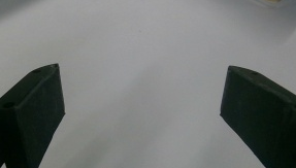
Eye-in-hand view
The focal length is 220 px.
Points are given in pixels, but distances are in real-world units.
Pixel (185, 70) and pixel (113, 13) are 8.5 centimeters apart.
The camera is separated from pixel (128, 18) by 20.9 centimeters.
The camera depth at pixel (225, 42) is 21.6 centimeters.
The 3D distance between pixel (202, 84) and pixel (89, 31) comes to 10.7 centimeters.
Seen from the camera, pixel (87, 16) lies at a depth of 20.0 centimeters.
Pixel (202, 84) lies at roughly 18.9 centimeters from the camera.
